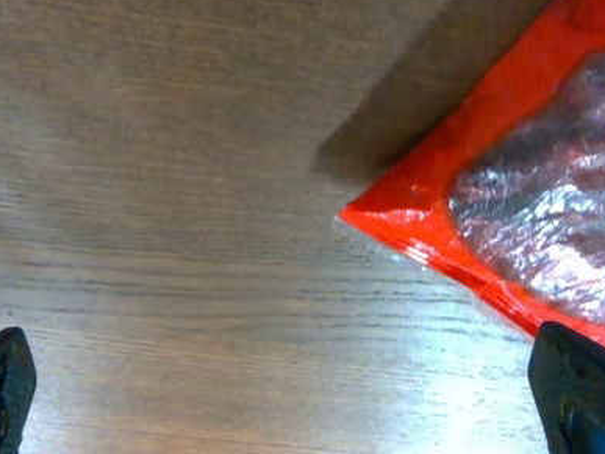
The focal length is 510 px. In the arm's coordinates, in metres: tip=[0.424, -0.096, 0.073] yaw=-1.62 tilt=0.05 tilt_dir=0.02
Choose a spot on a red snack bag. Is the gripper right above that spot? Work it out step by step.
Red snack bag: pixel (585, 196)
Going straight down, the gripper lands at: (284, 178)
Gap right in the picture ≈ 0.083 m
Gap up in the picture ≈ 0.009 m (measured in the arm's xy plane; from this camera angle, the point appears below the landing spot)
Picture right, in the arm's axes = (cos(yaw), sin(yaw)) = (cos(-1.62), sin(-1.62)) = (-0.049, -0.999)
Picture up, in the arm's axes = (-sin(yaw), cos(yaw)) = (0.999, -0.049)
Move = gap right × picture right + gap up × picture up = 0.083 × (-0.049, -0.999) + 0.009 × (0.999, -0.049) = (0.005, -0.083) m
New position = tip + move = (0.424, -0.096) + (0.005, -0.083) = (0.429, -0.179) m
Distance to move = √(0.005² + (-0.083)²) = 0.083 m
Lined up (within 0.02 m)? 0.083 ≥ 0.02, so no
